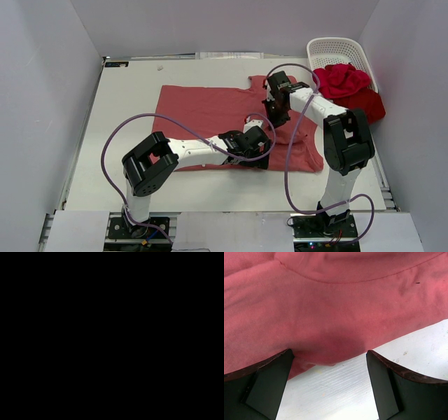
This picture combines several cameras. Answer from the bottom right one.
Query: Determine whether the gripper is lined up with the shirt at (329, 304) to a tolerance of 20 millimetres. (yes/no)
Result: no
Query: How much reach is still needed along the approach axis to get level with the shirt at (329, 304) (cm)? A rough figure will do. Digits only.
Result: 3
